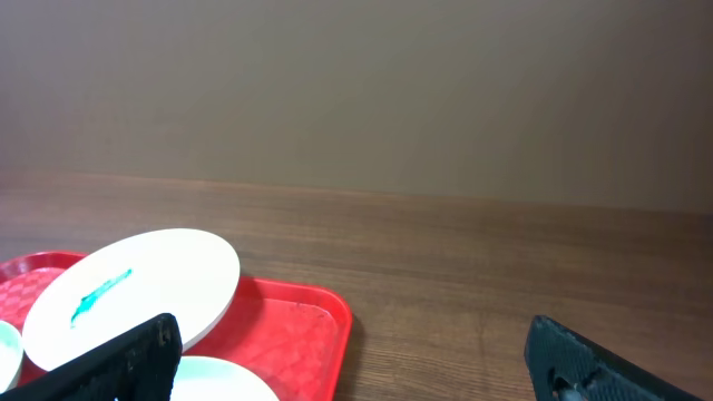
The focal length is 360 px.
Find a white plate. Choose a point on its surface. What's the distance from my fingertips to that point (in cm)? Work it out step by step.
Where the fingertips would meet: at (352, 332), depth ≈ 9.5 cm
White plate: at (133, 292), depth ≈ 37.0 cm
Ahead = object depth - fingertip depth = 37.0 - 9.5 = 27.5 cm
Right of the fingertips ≈ -22.7 cm
Down from the fingertips ≈ 6.1 cm
Distance = √(ahead² + right² + down²) = √(27.5² + (-22.7)² + 6.1²) = 36.2 cm
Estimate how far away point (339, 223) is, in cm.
53.0
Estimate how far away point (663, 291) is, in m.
0.39
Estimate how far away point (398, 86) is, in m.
0.54
